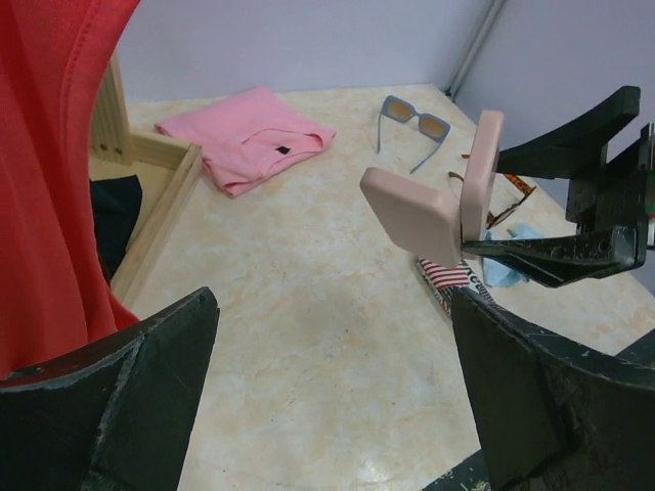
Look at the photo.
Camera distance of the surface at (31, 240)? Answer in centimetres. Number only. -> 17.5
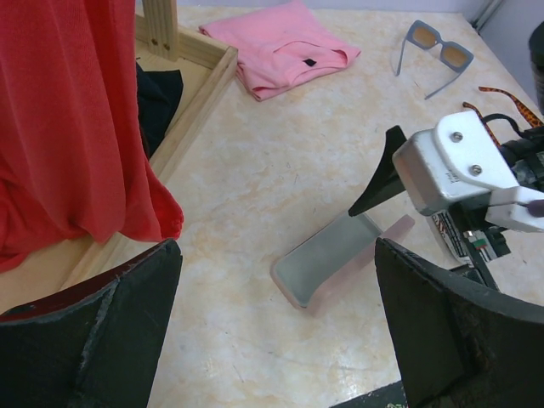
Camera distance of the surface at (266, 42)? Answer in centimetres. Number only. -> 58.4
